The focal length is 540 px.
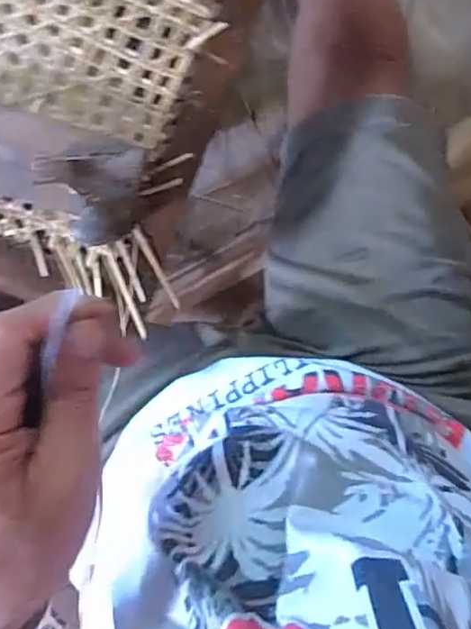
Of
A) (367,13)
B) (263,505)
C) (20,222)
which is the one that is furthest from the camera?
(367,13)

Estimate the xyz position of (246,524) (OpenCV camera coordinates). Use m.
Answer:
(0.007, 0.107, 0.320)

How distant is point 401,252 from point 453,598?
0.817 feet

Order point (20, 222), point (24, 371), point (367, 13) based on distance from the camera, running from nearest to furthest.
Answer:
point (24, 371) < point (20, 222) < point (367, 13)

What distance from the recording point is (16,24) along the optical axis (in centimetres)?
33.0

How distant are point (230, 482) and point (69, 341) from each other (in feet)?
0.467

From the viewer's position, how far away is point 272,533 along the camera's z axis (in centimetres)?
31.3

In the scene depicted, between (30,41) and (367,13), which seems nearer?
(30,41)

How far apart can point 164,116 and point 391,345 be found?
24.3 centimetres

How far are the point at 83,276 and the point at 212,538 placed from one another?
18.9 centimetres

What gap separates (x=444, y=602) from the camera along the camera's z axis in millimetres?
260

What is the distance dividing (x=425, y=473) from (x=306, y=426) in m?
0.072

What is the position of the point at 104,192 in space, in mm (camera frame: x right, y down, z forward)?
(-85, -84, 346)

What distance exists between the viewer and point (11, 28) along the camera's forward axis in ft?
1.085

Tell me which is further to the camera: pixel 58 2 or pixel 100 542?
pixel 100 542

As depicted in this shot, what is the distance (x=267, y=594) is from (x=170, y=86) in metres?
0.303

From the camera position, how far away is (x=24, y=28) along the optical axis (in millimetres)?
331

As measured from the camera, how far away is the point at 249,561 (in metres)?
0.310

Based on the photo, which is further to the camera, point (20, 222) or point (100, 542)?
point (100, 542)

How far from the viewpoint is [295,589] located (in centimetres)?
28.1

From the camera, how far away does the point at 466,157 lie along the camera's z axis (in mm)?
617

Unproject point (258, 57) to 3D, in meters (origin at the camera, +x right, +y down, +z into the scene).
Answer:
(0.034, -0.373, 0.712)

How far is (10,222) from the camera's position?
377 mm
